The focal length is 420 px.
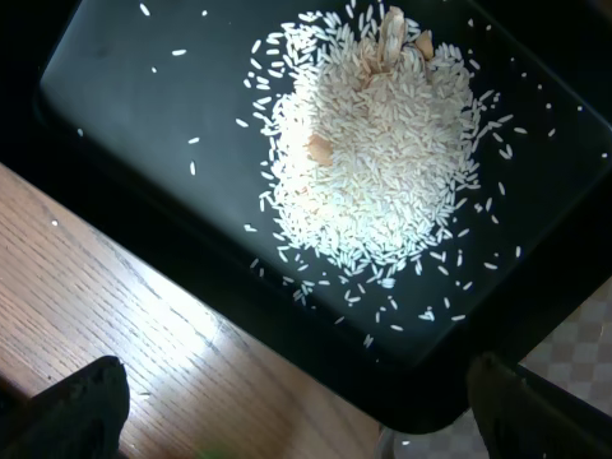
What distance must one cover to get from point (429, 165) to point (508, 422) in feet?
0.475

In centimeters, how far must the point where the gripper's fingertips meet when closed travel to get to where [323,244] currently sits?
12.6

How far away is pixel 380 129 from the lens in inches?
7.82

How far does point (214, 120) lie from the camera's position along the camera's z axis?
201 mm

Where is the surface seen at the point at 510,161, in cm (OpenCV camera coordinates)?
(10.0, -3.3, 20.4)

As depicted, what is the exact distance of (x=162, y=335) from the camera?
23.9 centimetres

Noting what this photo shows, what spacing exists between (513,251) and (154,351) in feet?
0.681

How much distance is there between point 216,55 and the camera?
19.3 cm

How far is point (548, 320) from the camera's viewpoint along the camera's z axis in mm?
191

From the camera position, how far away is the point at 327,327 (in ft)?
0.754

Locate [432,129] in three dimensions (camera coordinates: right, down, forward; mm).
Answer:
(60, -48, 199)

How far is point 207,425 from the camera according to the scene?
0.257m

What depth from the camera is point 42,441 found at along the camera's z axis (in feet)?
0.223

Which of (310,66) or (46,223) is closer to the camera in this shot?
(310,66)

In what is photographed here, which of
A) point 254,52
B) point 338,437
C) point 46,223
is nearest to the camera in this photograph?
point 254,52

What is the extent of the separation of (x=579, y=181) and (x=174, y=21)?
210 millimetres

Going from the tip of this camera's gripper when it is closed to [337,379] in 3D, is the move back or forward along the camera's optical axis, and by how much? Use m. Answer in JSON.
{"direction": "forward", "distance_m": 0.108}

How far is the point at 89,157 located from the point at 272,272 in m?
0.111

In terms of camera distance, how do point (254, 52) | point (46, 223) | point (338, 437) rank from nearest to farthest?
point (254, 52) < point (46, 223) < point (338, 437)

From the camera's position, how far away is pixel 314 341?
0.710 feet

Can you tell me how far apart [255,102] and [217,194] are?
5.0cm

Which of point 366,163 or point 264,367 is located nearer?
point 366,163

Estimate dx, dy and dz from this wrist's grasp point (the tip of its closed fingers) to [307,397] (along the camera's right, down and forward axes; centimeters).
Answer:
(0.4, 6.7, 15.4)

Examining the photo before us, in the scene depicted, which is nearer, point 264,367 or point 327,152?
point 327,152

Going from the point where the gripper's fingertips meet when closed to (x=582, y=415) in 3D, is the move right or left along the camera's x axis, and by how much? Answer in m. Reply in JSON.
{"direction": "right", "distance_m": 0.046}

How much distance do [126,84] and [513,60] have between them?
0.597 ft

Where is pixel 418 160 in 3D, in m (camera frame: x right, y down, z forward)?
(0.055, -0.034, 0.203)
